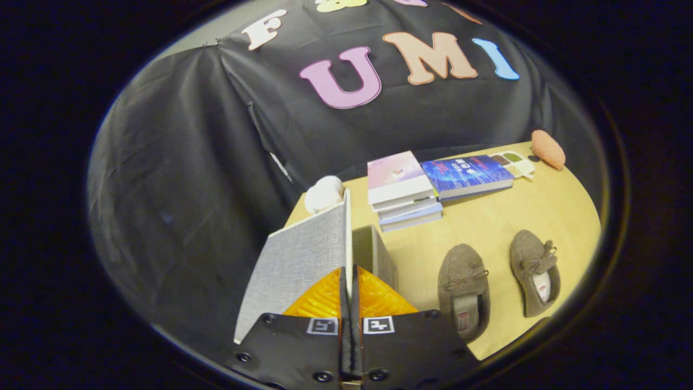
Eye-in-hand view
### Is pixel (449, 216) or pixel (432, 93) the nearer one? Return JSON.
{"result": "pixel (449, 216)"}

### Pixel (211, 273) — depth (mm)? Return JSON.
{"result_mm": 402}

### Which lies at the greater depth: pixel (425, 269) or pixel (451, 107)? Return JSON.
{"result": "pixel (451, 107)"}

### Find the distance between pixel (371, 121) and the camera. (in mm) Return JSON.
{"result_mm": 691}

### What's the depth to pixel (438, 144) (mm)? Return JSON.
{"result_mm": 703}

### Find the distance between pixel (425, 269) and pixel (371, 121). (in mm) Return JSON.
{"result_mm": 674}

